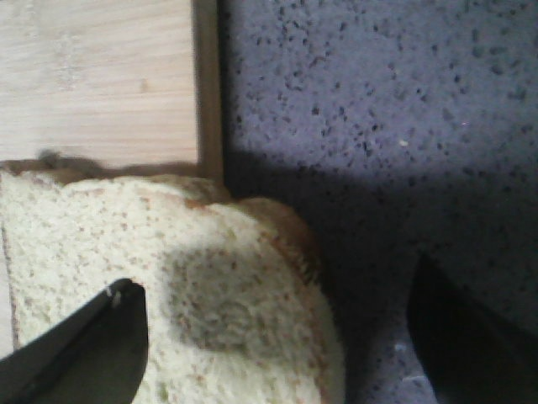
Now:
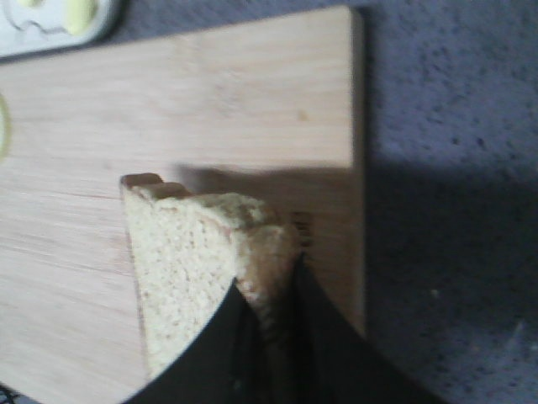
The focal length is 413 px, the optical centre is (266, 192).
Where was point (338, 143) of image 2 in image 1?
[183, 116]
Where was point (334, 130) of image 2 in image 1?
[179, 100]
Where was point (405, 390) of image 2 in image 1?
on the gripper
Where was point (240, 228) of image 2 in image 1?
moved
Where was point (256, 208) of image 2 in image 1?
moved
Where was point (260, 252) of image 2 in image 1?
moved
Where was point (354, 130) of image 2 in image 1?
[200, 100]
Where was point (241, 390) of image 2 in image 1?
on the gripper
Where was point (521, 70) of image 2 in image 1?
[382, 22]
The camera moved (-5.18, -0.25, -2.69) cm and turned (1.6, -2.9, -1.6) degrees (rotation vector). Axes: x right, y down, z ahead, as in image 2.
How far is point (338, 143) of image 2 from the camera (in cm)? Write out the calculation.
Match in image 1: (183, 116)
Lens distortion: small
Corrected for the turn = (183, 116) rotated by (-1.6, 2.9, 1.6) degrees = (207, 127)
Parallax in x = 207 - 338 = -131 px
Pixels from centre = 207 - 266 = -59 px
Depth = (focal length * move right - pixels from centre * move ahead) / parallax = (413 * (-5.18) - (-59) * (-2.69)) / (-131) = (-2139.34 - 158.71) / (-131) = -2298.05 / (-131) = 17.5 cm
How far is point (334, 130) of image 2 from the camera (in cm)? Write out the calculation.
Match in image 1: (179, 100)
Lens distortion: small
Corrected for the turn = (179, 100) rotated by (-1.6, 2.9, 1.6) degrees = (203, 111)
Parallax in x = 203 - 334 = -131 px
Pixels from centre = 203 - 266 = -63 px
Depth = (focal length * move right - pixels from centre * move ahead) / parallax = (413 * (-5.18) - (-63) * (-2.69)) / (-131) = (-2139.34 - 169.47) / (-131) = -2308.81 / (-131) = 17.6 cm
